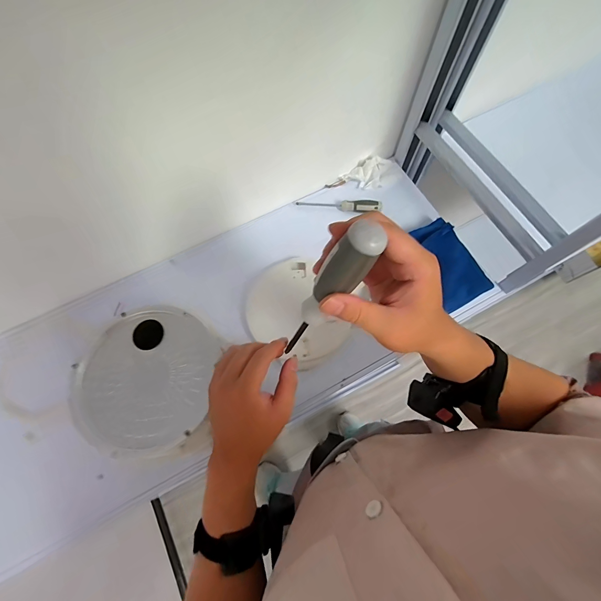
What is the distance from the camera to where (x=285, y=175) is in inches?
31.98

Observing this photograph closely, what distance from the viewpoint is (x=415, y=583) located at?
0.20 meters

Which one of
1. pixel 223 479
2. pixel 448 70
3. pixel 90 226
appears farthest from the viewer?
pixel 90 226

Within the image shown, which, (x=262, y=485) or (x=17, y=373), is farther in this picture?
(x=262, y=485)

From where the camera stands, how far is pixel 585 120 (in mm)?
511

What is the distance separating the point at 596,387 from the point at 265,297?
1.70 meters

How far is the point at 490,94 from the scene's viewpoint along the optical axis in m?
0.62

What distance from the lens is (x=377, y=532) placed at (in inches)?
9.88

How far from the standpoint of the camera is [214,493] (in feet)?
1.11

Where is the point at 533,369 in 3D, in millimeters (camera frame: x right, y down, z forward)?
(265, 79, 362)

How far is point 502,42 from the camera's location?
55.0cm

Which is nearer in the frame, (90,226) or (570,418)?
(570,418)

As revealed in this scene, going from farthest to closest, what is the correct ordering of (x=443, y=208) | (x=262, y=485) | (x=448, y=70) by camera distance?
(x=262, y=485)
(x=443, y=208)
(x=448, y=70)

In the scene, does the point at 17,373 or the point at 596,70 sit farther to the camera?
the point at 17,373

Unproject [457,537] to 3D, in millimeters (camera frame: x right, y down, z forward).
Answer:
(103, 155, 207)

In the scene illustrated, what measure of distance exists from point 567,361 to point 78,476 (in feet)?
7.21

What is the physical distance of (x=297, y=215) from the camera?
0.74 metres

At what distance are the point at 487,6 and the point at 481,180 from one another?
26.7 centimetres

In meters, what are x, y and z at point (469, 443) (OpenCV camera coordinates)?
(0.157, 0.133, 0.296)

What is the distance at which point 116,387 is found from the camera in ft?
1.32

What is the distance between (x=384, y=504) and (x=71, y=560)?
0.77 meters

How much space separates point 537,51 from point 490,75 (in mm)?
97

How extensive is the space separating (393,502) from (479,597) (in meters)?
0.10
